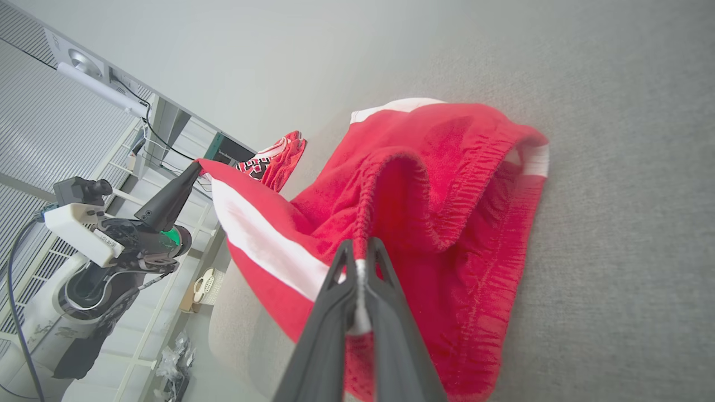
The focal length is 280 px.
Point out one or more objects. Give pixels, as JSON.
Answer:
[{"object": "garment", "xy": [435, 184]}]

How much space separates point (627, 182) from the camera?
0.124m

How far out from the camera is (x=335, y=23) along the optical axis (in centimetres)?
67.3

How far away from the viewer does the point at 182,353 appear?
1.561 metres

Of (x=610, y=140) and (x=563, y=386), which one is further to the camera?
(x=610, y=140)

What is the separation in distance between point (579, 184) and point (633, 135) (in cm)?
3.4

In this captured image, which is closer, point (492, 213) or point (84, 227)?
point (492, 213)

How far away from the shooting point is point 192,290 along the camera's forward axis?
5.616 ft

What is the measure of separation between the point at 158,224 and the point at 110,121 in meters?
2.317

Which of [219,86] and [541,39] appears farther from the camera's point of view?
[219,86]

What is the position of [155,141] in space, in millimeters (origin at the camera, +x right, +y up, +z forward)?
(-928, 268, 1253)

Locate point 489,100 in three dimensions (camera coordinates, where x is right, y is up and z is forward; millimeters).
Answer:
(106, 79, 217)

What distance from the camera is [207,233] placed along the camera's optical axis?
6.804ft

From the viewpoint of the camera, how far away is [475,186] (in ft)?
0.459

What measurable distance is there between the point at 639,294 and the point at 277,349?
298mm

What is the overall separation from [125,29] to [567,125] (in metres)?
1.087

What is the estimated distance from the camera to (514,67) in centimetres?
21.6

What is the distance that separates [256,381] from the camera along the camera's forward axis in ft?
0.986
